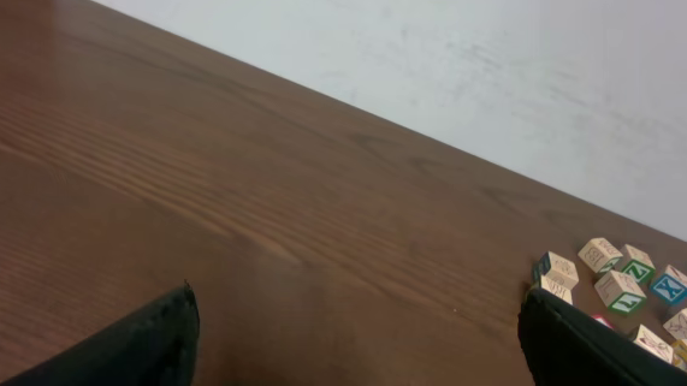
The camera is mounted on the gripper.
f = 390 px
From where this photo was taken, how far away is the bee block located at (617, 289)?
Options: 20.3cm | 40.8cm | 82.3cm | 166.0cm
40.8cm

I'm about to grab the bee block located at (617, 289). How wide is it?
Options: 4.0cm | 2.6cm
4.0cm

